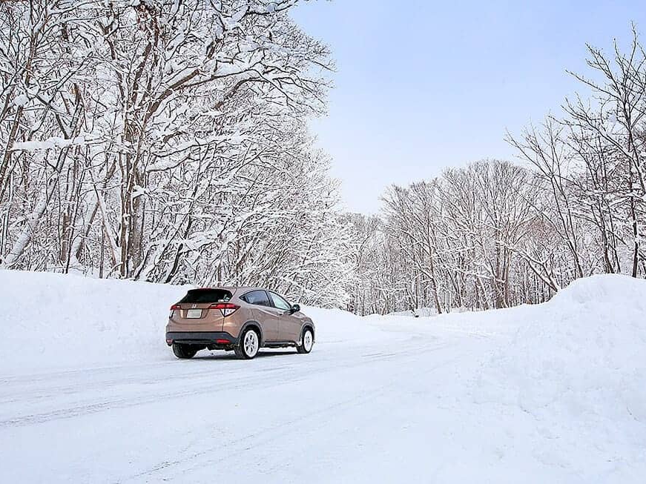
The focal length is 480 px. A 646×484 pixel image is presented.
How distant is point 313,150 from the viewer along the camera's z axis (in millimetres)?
31988

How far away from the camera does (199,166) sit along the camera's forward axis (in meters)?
17.8

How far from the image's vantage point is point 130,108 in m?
15.0

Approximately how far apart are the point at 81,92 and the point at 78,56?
229 centimetres

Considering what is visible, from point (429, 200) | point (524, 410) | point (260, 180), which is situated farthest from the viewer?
point (429, 200)

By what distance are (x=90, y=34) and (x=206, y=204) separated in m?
6.26

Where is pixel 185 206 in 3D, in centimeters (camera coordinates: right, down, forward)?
(-481, -125, 1709)

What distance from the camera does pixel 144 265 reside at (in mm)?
16265

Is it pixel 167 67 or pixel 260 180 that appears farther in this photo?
pixel 260 180

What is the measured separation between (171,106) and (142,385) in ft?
45.9

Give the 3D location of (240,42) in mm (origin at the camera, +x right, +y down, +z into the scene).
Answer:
(-2616, -6350, 15446)

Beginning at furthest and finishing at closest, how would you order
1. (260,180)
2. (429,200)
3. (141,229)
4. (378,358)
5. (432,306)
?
(432,306) > (429,200) > (260,180) > (141,229) > (378,358)

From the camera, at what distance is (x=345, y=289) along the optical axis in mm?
46110

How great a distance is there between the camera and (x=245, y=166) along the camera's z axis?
2100cm

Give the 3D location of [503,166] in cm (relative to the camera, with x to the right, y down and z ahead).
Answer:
(1528, -638, 4028)

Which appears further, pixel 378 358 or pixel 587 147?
pixel 587 147

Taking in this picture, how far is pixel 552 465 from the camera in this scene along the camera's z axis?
3690 mm

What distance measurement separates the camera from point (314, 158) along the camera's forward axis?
103ft

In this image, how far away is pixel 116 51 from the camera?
601 inches

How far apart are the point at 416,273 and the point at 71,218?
4005cm

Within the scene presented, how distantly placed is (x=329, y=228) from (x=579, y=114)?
18993 millimetres

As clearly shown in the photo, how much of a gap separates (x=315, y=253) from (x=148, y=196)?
49.7 feet
